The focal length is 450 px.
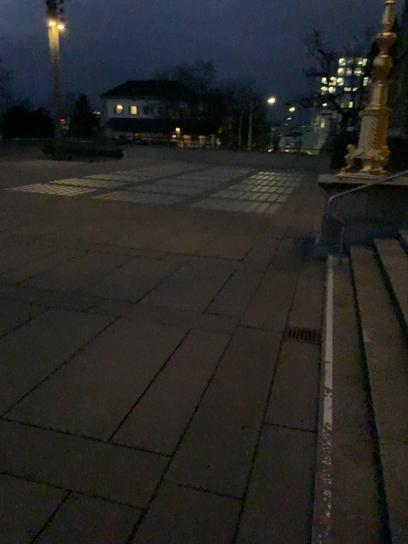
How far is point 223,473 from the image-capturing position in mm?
2416

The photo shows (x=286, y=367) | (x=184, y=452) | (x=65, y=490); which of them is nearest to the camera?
(x=65, y=490)

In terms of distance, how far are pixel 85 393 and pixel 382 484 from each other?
6.29 feet

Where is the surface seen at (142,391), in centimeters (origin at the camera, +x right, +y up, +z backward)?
(-42, -87, -316)

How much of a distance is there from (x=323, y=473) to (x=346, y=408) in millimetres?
571

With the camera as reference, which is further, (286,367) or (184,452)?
(286,367)

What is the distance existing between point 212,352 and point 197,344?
0.19 m

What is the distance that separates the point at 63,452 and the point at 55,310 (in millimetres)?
2123

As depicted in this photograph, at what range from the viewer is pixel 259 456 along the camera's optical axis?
2555 millimetres

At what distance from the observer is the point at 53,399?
3.01 metres

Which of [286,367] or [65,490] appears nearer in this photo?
[65,490]

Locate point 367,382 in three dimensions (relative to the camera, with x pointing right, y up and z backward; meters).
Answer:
(1.09, -0.77, -3.00)

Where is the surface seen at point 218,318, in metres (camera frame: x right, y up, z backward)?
(0.15, -0.52, -4.45)

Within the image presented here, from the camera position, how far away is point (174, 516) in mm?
2133

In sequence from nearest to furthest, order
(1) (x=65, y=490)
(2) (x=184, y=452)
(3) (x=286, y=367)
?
(1) (x=65, y=490), (2) (x=184, y=452), (3) (x=286, y=367)

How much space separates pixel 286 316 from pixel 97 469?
264 cm

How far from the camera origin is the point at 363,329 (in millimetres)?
3789

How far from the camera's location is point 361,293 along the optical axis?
455 cm

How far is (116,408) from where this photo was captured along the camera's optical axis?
2951mm

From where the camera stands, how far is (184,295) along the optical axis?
4977 mm

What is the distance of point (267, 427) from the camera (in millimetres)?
2820

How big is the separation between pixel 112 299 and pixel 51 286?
0.75 m
